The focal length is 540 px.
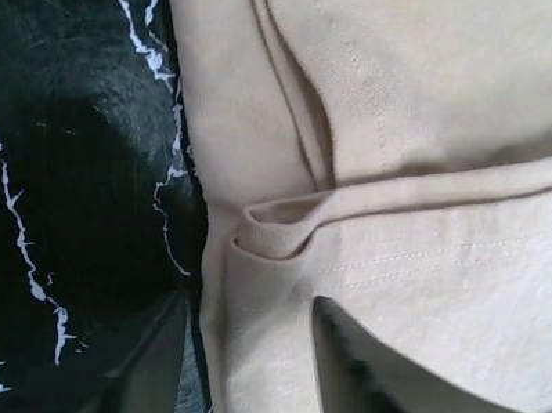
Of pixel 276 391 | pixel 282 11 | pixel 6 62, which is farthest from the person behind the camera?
pixel 276 391

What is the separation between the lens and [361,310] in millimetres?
171

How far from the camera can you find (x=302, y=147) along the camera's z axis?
152mm

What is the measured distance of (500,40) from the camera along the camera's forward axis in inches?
6.83

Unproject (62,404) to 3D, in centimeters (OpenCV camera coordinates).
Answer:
(-3.0, 2.7, 7.2)

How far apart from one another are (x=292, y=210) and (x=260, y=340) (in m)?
0.039

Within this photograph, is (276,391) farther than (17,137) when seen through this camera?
Yes

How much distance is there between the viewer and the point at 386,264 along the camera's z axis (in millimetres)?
169

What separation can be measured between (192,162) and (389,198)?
0.060 meters

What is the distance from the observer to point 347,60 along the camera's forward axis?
147mm

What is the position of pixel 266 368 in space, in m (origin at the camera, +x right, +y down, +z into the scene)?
(-0.003, 0.048, 0.158)

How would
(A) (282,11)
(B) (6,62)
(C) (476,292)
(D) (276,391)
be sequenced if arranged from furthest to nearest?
1. (C) (476,292)
2. (D) (276,391)
3. (A) (282,11)
4. (B) (6,62)

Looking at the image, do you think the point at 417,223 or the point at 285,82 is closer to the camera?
the point at 285,82

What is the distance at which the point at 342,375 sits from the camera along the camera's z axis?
0.108 metres

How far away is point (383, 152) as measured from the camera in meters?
0.160

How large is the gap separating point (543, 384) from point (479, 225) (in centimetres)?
10.0

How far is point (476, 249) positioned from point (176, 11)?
0.403 ft

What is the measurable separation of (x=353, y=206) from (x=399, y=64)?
42 millimetres

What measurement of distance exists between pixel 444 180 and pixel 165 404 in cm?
10.6

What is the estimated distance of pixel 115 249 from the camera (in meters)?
0.138

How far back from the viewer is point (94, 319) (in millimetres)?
140

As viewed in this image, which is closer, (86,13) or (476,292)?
(86,13)

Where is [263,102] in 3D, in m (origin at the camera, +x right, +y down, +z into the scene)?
(-0.003, -0.027, 0.144)
